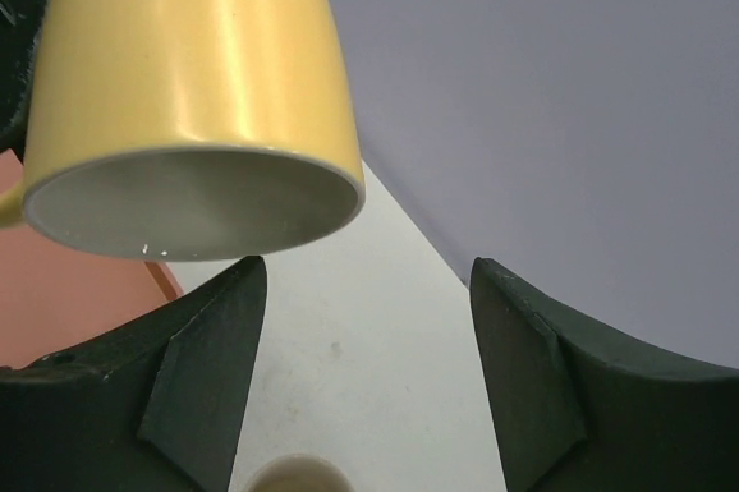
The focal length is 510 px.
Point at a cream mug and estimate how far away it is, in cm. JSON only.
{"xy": [192, 132], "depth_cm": 9.9}
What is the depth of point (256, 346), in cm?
13.8
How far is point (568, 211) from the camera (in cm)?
65.3
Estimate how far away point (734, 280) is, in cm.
53.8
